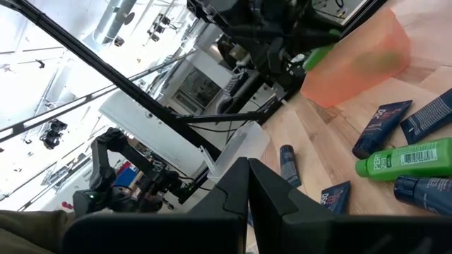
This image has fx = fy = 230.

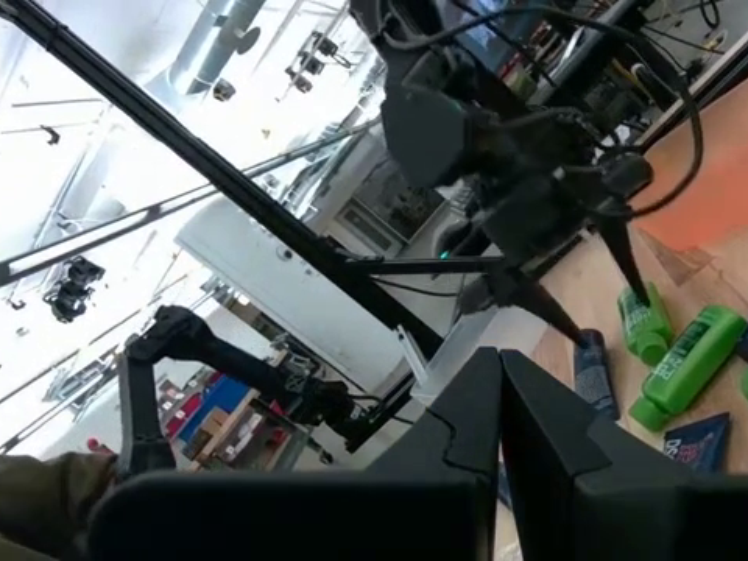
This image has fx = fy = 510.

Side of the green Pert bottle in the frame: right.
